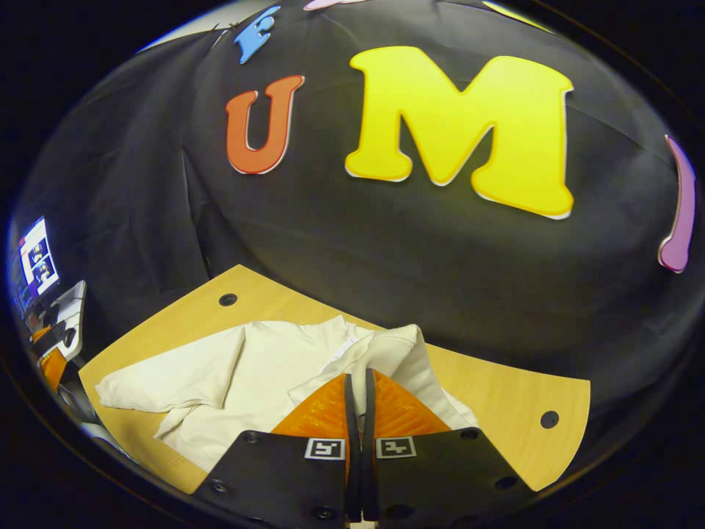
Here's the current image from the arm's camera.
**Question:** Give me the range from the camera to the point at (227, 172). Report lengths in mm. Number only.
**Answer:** 586

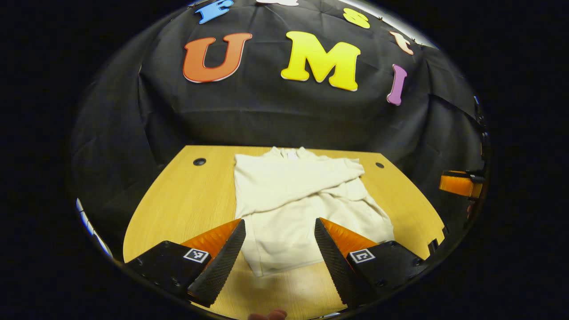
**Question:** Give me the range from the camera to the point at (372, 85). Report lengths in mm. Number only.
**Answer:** 475

